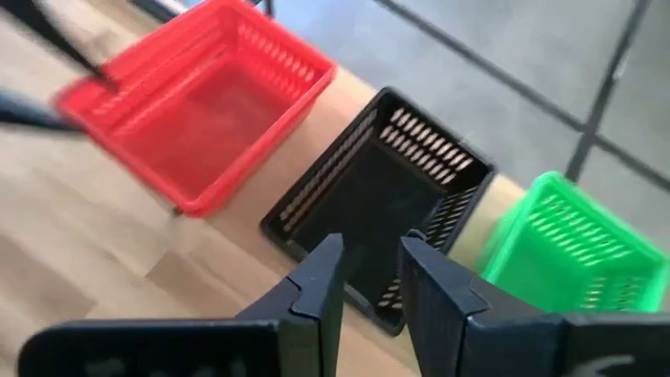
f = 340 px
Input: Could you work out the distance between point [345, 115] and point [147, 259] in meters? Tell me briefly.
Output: About 0.276 m.
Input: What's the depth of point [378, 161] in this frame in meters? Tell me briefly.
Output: It's 0.313 m away.
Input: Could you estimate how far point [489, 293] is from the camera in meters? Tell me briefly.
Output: Point [489, 293] sits about 0.068 m away.
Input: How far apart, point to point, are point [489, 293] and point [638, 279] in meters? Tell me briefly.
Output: Straight line: 0.294 m.
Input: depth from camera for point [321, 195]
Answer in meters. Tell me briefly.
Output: Maybe 0.288 m.
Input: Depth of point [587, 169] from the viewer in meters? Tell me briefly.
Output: Its depth is about 1.313 m.
